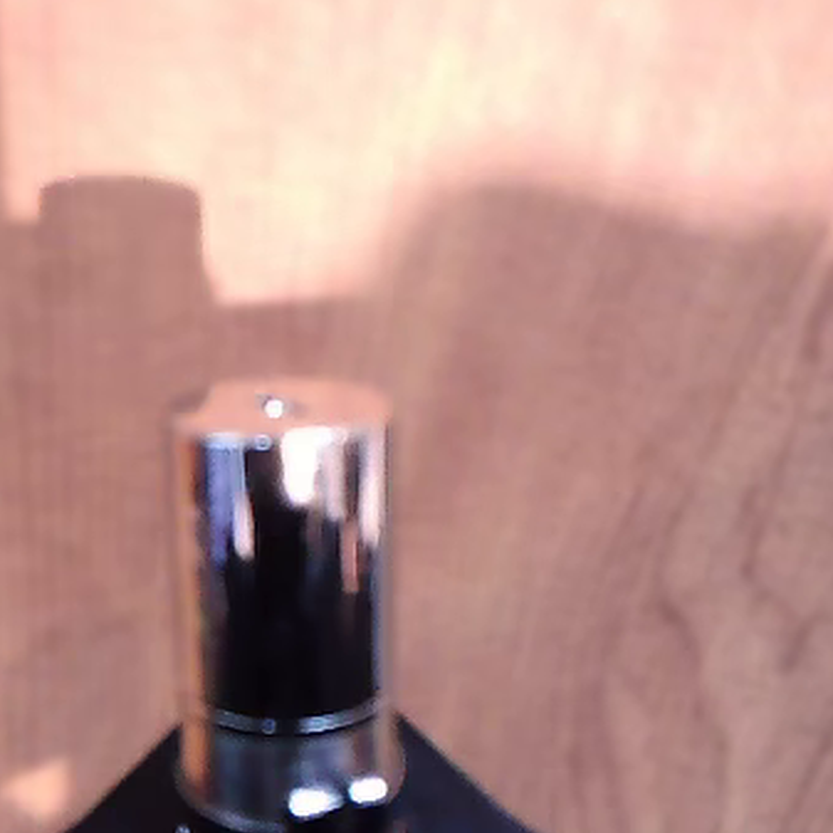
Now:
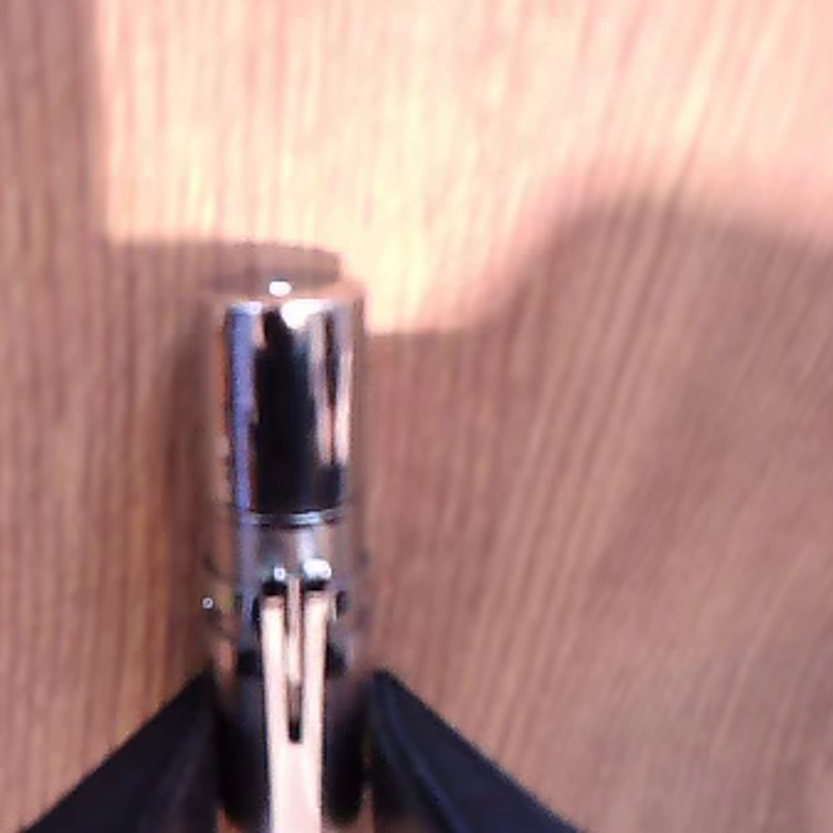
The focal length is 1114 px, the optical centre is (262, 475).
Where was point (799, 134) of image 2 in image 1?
[538, 91]
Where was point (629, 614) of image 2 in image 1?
[427, 550]
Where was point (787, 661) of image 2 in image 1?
[576, 587]
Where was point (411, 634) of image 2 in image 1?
hidden
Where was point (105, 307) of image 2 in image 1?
out of view
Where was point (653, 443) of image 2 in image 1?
[434, 387]
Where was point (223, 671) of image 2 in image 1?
moved
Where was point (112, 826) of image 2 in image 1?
on the gripper
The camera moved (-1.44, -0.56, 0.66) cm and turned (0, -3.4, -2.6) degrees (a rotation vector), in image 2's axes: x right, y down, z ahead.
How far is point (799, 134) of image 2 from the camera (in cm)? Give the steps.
Match in image 1: (538, 91)
Lens distortion: small
Without the rotation = (538, 91) rotated by (0, 3.4, 2.6) degrees = (627, 99)
Parallax in x = 627 - 799 = -172 px
Pixels from centre = 627 - 262 = 365 px
Depth = (focal length × move right - pixels from centre × move ahead) / parallax = (1114 × (-1.44) - 365 × 0.66) / (-172) = (-1604.16 - 240.9) / (-172) = -1845.06 / (-172) = 10.7 cm
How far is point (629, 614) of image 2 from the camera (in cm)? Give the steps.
Match in image 1: (427, 550)
Lens distortion: small
Without the rotation = (427, 550) rotated by (0, 3.4, 2.6) degrees = (492, 560)
Parallax in x = 492 - 629 = -137 px
Pixels from centre = 492 - 262 = 230 px
Depth = (focal length × move right - pixels from centre × move ahead) / parallax = (1114 × (-1.44) - 230 × 0.66) / (-137) = (-1604.16 - 151.8) / (-137) = -1755.96 / (-137) = 12.8 cm
